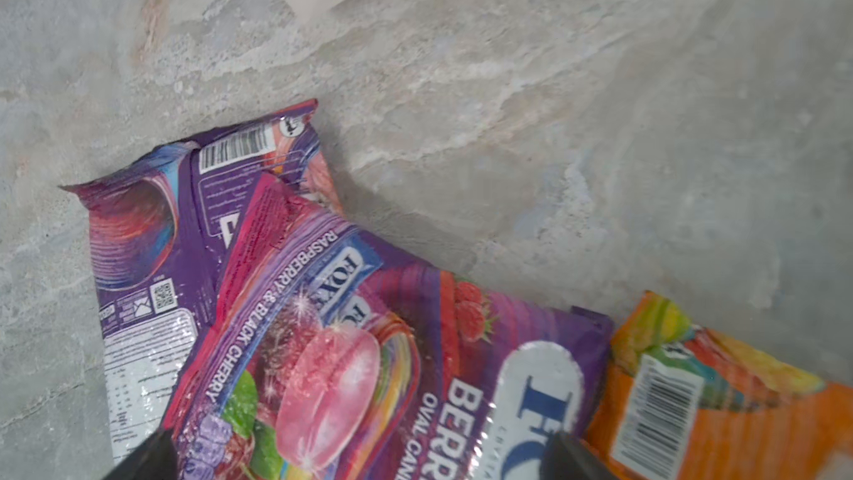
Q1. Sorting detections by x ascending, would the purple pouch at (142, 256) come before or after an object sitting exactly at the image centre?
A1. before

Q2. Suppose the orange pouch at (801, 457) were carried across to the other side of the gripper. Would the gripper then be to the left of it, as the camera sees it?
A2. no

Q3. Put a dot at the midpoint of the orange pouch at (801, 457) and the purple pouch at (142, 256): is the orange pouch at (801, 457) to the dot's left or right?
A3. right

